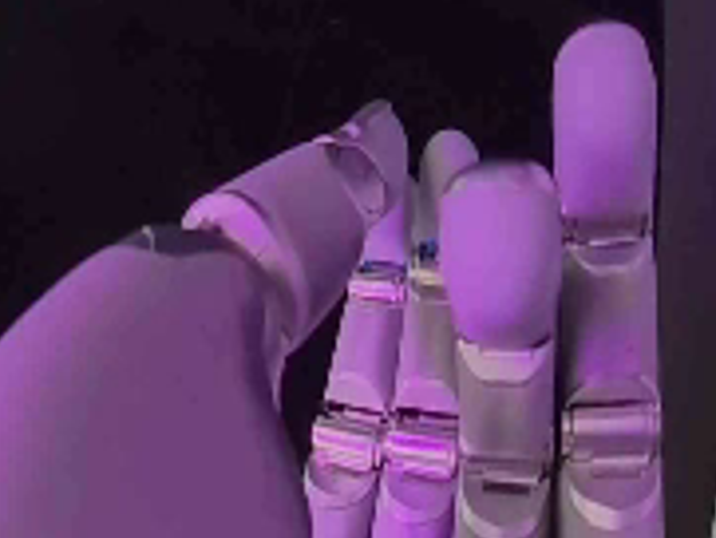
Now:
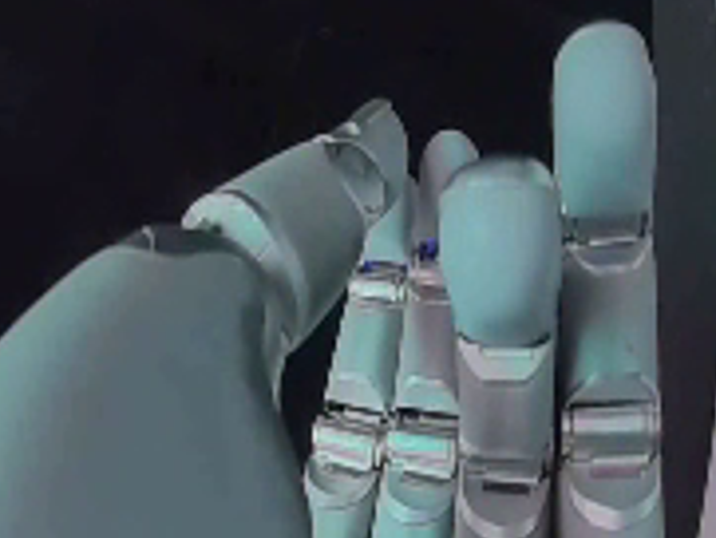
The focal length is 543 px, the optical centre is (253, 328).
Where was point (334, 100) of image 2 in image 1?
[342, 93]
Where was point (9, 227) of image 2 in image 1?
[17, 223]
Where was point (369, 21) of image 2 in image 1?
[376, 12]
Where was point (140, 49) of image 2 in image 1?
[146, 43]
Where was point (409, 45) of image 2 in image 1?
[416, 35]
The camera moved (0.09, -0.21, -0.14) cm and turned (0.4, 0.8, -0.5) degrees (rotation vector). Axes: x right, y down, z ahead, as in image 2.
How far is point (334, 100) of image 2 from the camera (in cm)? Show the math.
Match in image 1: (342, 93)
Lens distortion: too large to triangulate
Depth by eye ≈ 57.1 cm
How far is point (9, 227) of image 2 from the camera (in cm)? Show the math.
Match in image 1: (17, 223)
Lens distortion: too large to triangulate
Depth by eye ≈ 66.1 cm
